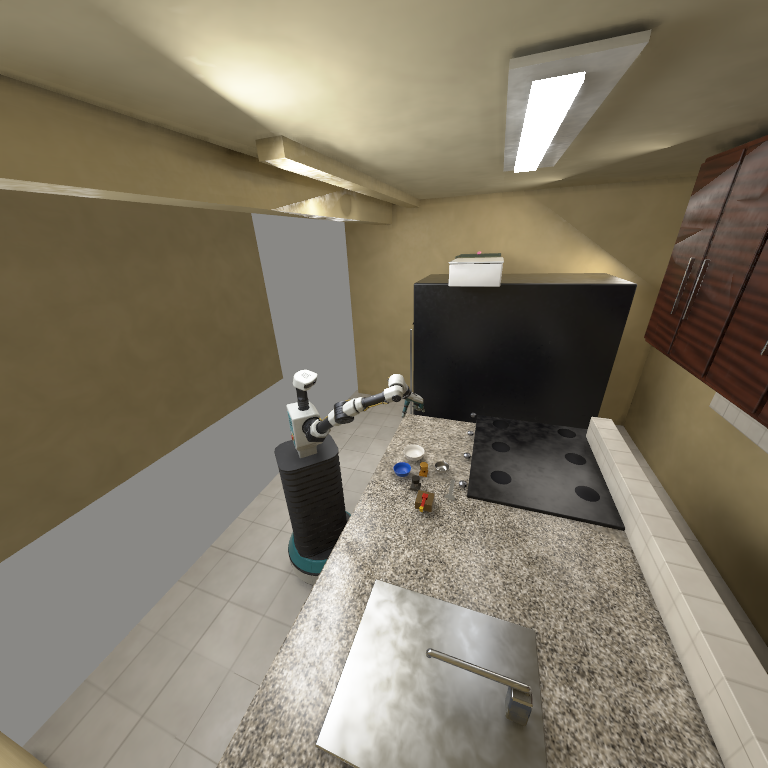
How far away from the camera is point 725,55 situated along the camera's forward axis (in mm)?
847

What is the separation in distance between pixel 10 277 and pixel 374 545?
337.1 centimetres

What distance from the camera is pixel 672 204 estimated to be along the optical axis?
2.895 meters

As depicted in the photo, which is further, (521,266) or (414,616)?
(521,266)

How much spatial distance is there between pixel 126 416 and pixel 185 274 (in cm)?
175.4

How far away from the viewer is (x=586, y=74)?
2.732 ft

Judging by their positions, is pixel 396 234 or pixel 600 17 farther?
pixel 396 234

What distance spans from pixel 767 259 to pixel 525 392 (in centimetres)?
185.0

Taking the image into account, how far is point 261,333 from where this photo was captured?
5.002 m

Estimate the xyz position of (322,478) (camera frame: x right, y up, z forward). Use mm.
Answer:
(-389, -598, 1929)

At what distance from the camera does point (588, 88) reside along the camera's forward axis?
0.914 m

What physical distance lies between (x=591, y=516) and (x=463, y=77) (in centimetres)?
189.9

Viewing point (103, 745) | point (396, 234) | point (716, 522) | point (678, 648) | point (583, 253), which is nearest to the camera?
point (678, 648)

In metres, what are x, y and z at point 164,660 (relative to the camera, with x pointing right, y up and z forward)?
(-1.318, -1.661, 1.831)

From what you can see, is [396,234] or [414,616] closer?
[414,616]

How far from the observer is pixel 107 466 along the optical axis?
3.104 metres

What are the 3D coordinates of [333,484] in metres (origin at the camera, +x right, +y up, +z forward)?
(-0.329, -0.655, 1.985)

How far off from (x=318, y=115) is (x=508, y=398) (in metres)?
2.777

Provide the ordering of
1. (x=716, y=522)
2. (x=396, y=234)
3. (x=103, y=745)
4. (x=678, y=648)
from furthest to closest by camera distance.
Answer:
(x=396, y=234)
(x=716, y=522)
(x=103, y=745)
(x=678, y=648)

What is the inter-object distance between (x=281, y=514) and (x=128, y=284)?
278.9 cm

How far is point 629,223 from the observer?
3.051 meters

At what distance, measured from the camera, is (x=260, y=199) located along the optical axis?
1.686 m

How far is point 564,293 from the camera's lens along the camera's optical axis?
260.4 cm
